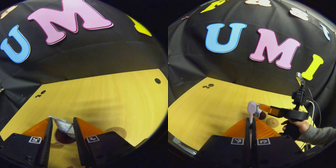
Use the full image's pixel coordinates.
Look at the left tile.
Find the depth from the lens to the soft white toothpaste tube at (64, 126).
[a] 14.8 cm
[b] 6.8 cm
a
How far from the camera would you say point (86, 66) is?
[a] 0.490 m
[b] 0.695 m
a
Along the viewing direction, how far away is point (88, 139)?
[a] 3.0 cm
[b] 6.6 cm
b
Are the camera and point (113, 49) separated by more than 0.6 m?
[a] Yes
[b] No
b
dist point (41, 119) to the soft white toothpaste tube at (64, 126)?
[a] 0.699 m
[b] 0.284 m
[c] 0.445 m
b
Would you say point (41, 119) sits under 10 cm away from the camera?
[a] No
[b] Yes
a
